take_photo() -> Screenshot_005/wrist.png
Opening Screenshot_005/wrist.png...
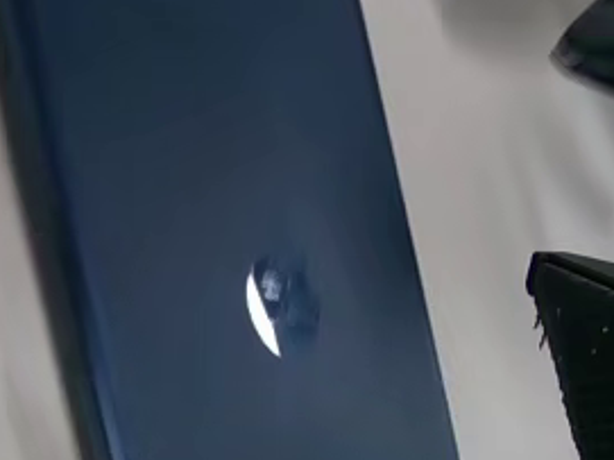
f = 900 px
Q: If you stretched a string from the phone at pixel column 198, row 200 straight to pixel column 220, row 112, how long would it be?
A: 1.4 cm
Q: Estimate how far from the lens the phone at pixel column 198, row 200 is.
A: 12.7 cm
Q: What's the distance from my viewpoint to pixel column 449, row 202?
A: 19.7 cm
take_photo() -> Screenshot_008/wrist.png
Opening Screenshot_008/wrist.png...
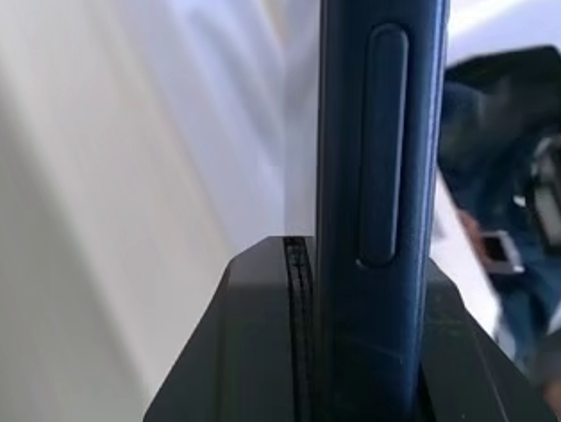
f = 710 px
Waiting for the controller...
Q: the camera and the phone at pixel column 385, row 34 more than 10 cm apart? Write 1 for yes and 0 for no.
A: 0
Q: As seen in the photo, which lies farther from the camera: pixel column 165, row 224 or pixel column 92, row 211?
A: Pixel column 165, row 224
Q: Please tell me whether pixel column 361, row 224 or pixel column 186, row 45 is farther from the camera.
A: Pixel column 186, row 45
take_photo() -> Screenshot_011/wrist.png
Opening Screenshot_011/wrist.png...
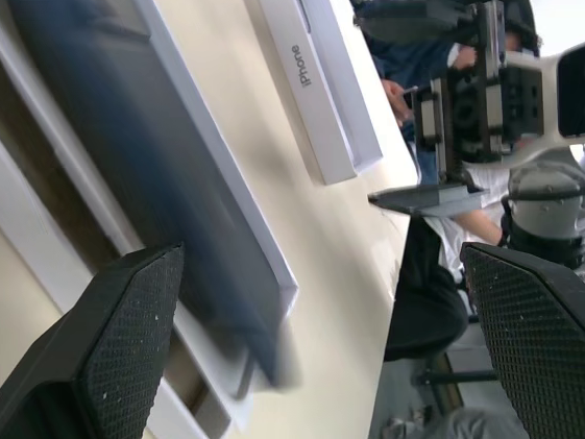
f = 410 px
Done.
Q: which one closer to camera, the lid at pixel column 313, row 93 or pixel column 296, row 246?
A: Pixel column 296, row 246
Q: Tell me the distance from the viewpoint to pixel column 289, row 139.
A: 29.1 cm
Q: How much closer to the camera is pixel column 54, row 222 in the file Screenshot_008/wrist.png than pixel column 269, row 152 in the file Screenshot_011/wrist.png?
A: 8.2 cm
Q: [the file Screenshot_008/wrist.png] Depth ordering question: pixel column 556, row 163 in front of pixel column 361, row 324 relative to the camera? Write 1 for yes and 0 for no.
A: 0
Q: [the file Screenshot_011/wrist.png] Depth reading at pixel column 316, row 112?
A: 31.8 cm
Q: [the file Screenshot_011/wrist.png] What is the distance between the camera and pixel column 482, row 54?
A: 19.9 cm
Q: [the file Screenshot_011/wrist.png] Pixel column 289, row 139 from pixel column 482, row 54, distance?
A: 13.4 cm
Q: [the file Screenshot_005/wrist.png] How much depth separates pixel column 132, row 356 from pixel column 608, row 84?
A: 6.4 cm
